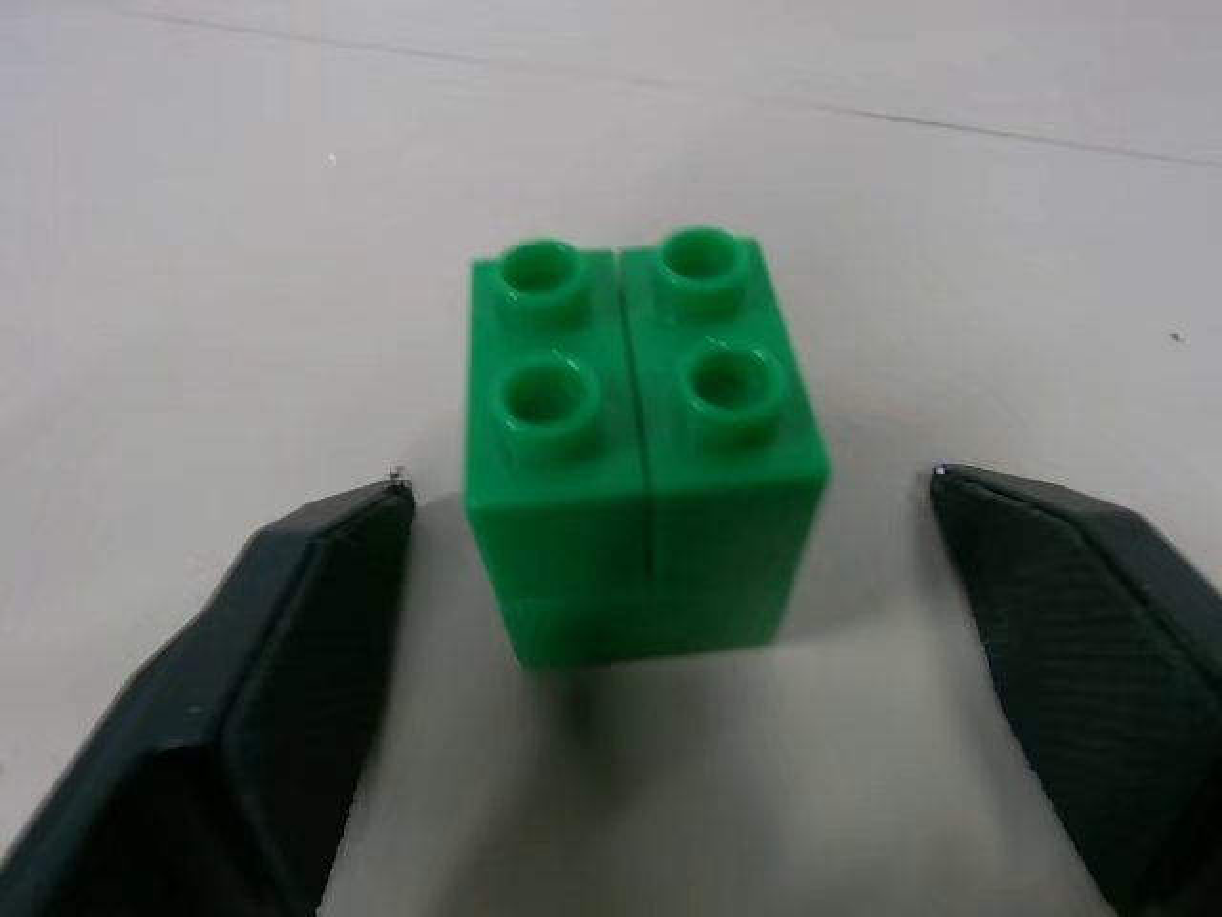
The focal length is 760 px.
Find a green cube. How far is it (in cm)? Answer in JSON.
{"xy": [558, 495], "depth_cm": 6.6}
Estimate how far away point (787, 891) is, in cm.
7.6
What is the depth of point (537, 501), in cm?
6.5
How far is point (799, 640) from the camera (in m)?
0.09
